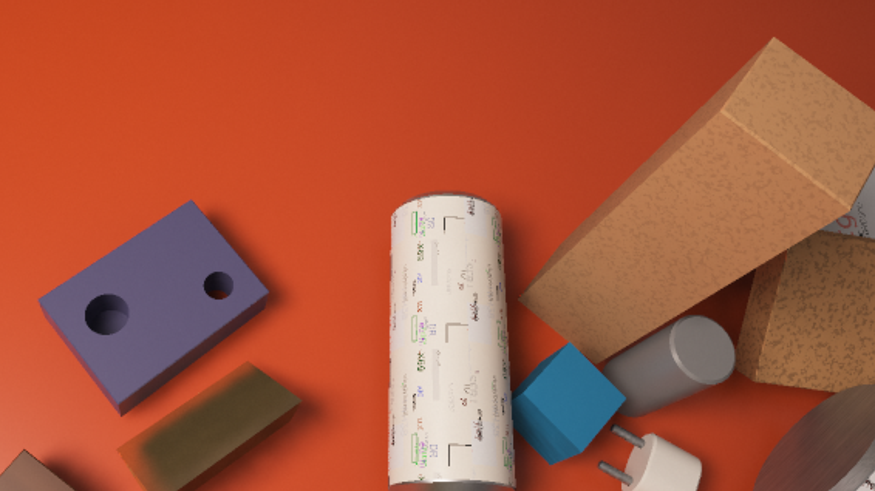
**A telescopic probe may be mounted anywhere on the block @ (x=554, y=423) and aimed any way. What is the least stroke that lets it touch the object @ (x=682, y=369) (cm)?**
1.0

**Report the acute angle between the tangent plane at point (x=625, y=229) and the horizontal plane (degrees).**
90

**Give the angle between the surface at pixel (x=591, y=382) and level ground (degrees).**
0

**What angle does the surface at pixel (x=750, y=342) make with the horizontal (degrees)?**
90

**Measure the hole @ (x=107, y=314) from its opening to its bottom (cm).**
2.2

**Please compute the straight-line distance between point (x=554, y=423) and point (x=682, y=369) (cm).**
5.9

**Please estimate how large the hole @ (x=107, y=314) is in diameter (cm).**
1.8

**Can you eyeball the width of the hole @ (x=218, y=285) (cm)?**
1.3

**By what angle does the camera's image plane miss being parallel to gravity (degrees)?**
62

